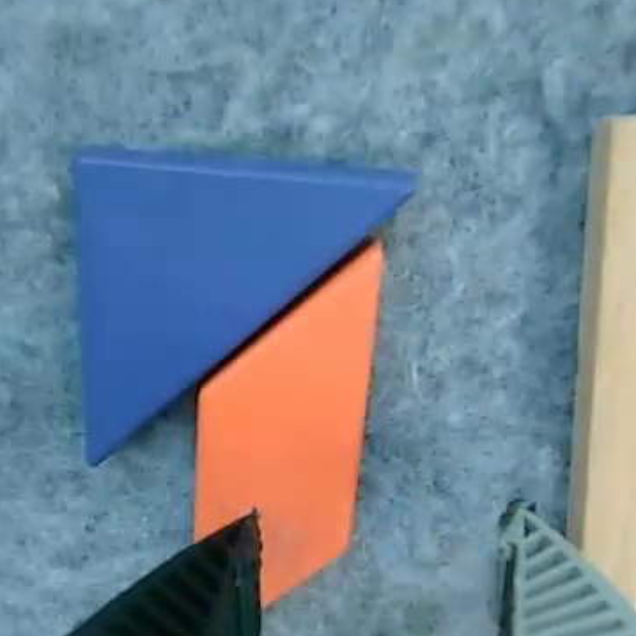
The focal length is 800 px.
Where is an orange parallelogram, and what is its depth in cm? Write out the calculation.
Location: (282, 411)
Endpoints: (199, 408), (363, 427)
Span in the image = √((363 - 199)² + (427 - 408)²) = 165 px
Physical span ≈ 2.5 cm
Distance from the camera = focal length × physical span / span in the image = 800 × 2.5 / 165 = 12.1 cm
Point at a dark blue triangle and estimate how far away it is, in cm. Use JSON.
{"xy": [195, 247], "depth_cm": 11.0}
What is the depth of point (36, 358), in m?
0.126
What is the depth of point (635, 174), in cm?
10.8
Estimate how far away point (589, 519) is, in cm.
12.6
